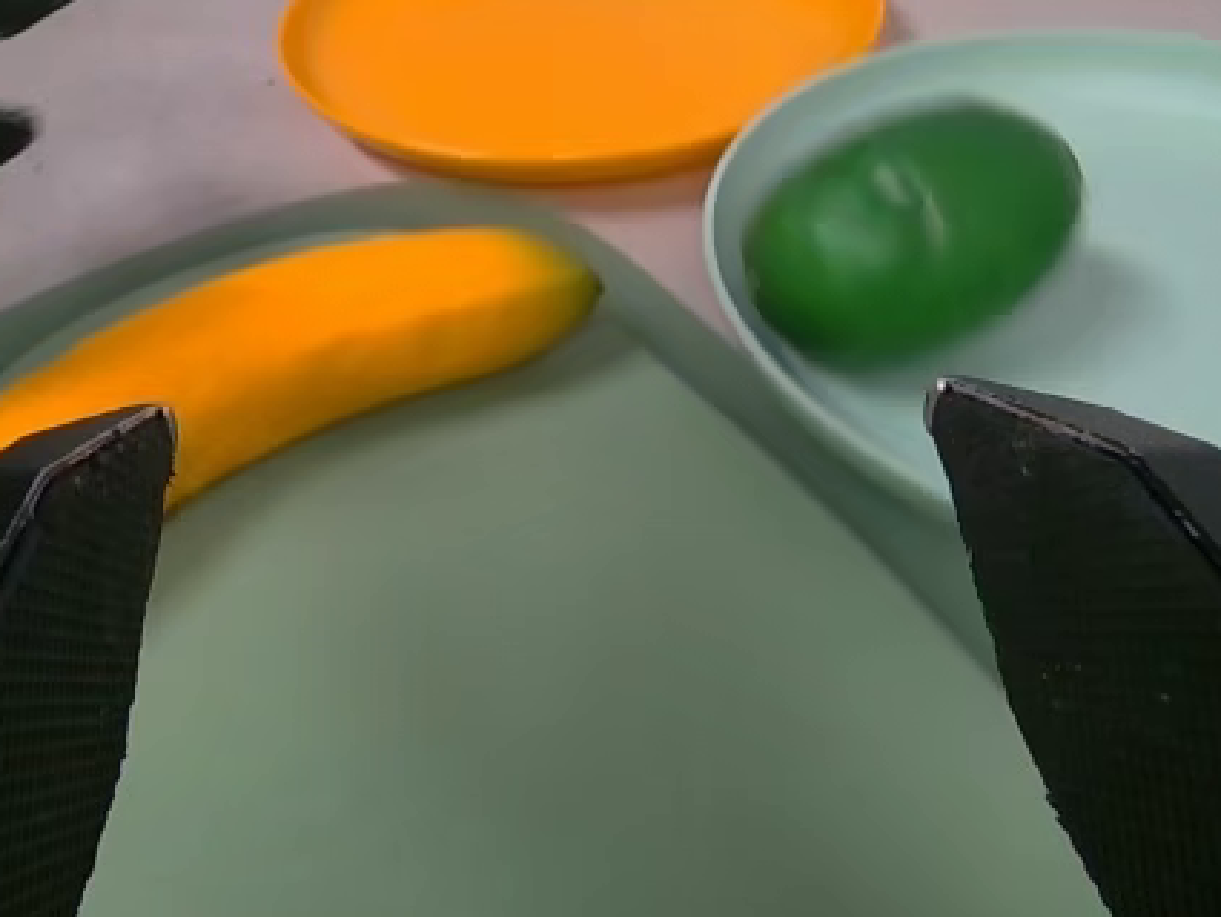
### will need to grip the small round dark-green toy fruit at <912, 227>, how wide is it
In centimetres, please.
About 4.7 centimetres.

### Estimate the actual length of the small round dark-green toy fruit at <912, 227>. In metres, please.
About 0.073 metres.

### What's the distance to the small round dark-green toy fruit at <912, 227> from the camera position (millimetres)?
About 235 millimetres.

